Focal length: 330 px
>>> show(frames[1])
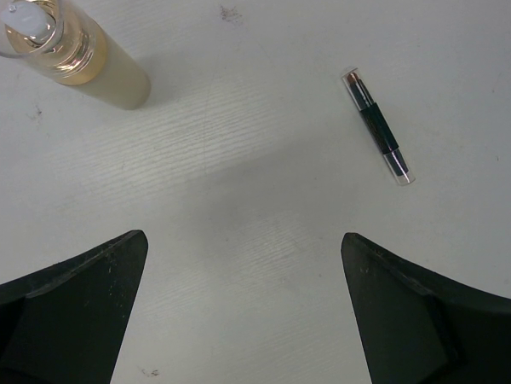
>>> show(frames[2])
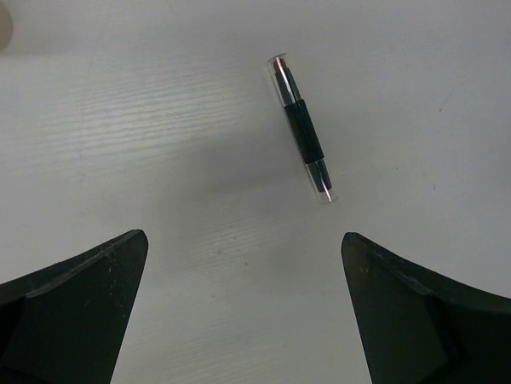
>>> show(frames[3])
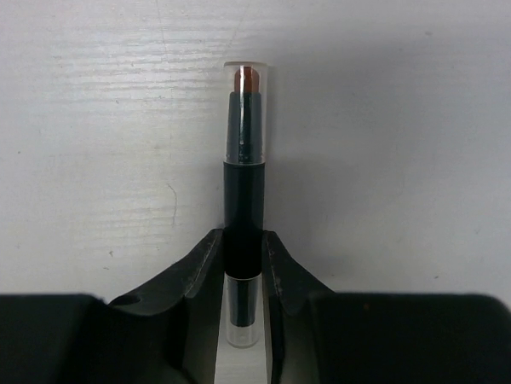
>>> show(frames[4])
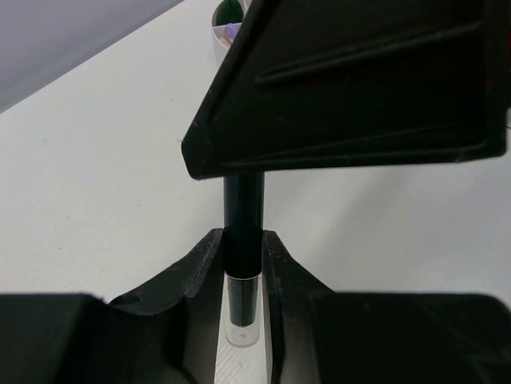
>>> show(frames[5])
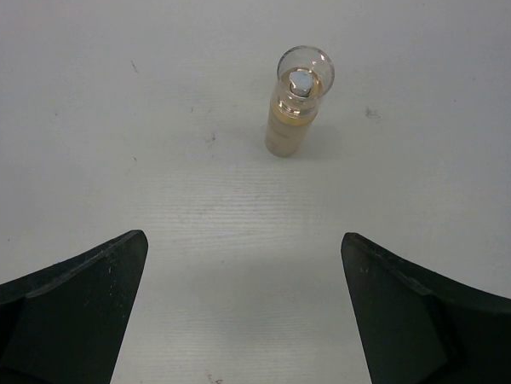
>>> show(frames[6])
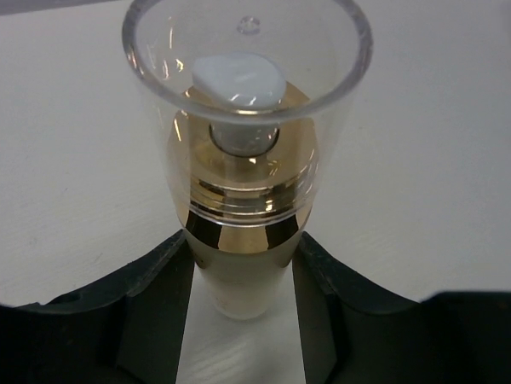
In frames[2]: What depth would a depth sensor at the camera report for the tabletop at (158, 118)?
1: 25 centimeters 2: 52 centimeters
1
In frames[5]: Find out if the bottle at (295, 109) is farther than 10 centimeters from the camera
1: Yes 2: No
1
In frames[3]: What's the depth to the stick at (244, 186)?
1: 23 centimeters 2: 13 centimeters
2
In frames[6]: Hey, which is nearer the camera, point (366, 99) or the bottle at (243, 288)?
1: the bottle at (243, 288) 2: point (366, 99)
1
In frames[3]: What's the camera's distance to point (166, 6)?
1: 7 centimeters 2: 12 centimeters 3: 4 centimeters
2
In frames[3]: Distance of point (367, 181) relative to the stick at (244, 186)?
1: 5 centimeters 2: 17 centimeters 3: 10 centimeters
1
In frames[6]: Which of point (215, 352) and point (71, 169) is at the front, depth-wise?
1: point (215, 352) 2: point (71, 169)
1
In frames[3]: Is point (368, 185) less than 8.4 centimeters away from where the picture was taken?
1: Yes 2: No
2
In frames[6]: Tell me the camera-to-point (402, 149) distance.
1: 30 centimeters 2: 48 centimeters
1
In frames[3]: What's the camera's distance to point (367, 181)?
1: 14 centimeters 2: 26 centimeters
1
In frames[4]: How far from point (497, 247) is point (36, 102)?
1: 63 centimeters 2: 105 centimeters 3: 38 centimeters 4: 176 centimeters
1
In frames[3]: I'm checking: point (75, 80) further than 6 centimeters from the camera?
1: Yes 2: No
1
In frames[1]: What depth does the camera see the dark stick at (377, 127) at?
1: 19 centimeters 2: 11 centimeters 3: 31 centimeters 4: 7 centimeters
3
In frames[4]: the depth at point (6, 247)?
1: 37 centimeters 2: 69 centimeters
1
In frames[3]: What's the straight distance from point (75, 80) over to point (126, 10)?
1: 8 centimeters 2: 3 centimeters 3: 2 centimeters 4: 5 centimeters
2
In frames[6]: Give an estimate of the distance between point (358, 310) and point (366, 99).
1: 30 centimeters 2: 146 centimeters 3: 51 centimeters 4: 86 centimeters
1
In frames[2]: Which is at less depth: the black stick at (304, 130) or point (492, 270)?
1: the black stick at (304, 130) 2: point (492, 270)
1
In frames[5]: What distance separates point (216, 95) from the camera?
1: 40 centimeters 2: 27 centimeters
1
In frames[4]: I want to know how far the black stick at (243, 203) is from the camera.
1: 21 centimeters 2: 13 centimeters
2
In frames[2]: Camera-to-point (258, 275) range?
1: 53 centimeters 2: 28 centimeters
2
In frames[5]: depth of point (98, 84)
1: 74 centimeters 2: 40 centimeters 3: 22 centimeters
2
